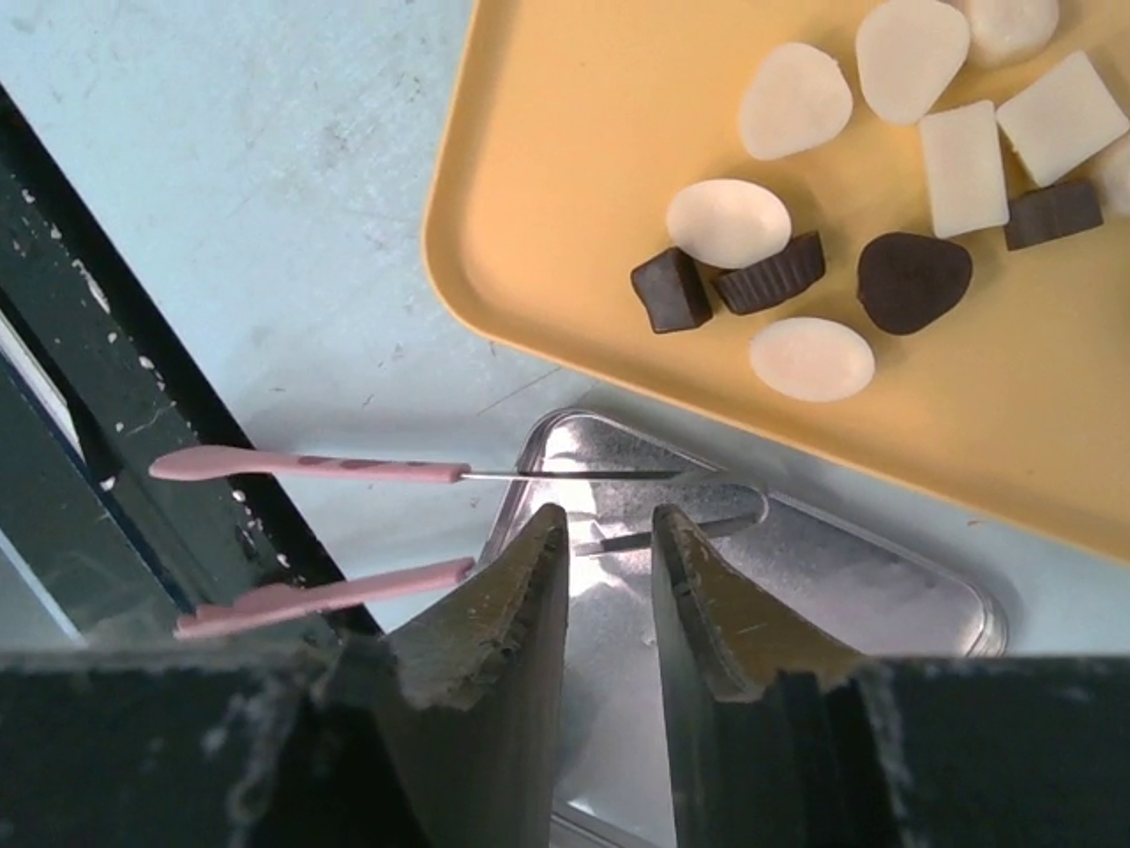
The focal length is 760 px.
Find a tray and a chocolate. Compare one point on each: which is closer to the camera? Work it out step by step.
Tray: at (950, 477), depth ≈ 26.2 cm
Chocolate: at (915, 283), depth ≈ 23.4 cm
Depths: 23.4 < 26.2
Answer: chocolate
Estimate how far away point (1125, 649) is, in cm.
26.8
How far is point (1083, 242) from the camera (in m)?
0.237
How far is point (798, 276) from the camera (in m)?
0.239
